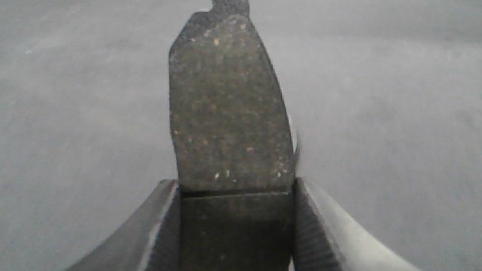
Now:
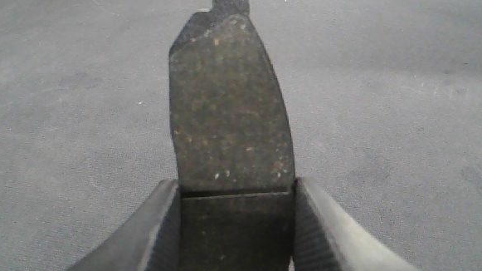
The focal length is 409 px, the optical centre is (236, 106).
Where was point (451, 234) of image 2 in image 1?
[444, 156]
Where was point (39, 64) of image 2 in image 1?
[86, 32]
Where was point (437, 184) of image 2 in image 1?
[434, 121]
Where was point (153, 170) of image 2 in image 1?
hidden
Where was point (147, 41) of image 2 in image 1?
[179, 14]
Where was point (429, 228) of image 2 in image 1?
[425, 152]
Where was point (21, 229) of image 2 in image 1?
[91, 152]
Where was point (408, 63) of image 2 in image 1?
[413, 32]
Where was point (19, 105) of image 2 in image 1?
[74, 64]
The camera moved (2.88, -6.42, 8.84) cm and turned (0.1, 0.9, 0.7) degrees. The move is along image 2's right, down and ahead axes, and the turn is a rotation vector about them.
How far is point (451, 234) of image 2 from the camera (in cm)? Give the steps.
Match in image 1: (444, 156)
Lens distortion: small
Corrected for the turn = (444, 156) rotated by (-0.1, -0.9, -0.7) degrees = (437, 154)
Disparity in y = 154 - 234 = -80 px
Pixels from centre = 154 - 106 = 48 px
Depth = (focal length * move down - pixels from centre * move ahead) / disparity = (409 * (-6.42) - 48 * 8.84) / (-80) = (-2625.78 - 424.32) / (-80) = -3050.1 / (-80) = 38.1 cm
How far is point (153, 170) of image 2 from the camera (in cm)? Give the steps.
Match in image 1: hidden, so can't triangulate
Depth by eye ~ 46.8 cm
